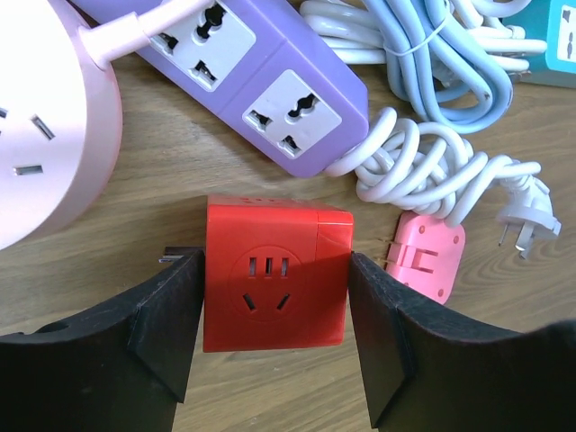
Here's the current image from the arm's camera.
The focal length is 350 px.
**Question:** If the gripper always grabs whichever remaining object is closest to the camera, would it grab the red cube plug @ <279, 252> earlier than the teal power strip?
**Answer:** yes

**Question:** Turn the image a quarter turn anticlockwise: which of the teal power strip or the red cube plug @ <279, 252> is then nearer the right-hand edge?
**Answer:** the red cube plug

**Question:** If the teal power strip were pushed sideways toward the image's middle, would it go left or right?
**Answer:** left

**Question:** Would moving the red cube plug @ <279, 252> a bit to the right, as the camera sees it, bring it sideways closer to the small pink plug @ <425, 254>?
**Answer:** yes

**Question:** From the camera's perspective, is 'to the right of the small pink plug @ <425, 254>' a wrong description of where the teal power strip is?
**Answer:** no

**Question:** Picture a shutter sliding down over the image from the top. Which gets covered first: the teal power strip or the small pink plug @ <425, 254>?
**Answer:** the teal power strip

